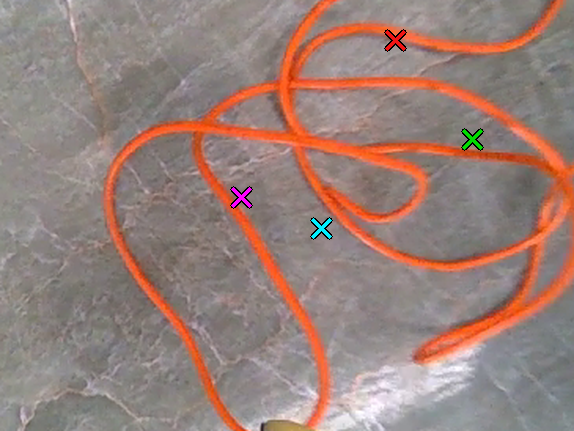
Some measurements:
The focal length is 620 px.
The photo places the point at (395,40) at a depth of 13 centimeters.
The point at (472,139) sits 14 centimeters from the camera.
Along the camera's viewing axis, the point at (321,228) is 14 centimeters out.
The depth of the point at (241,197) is 13 centimeters.
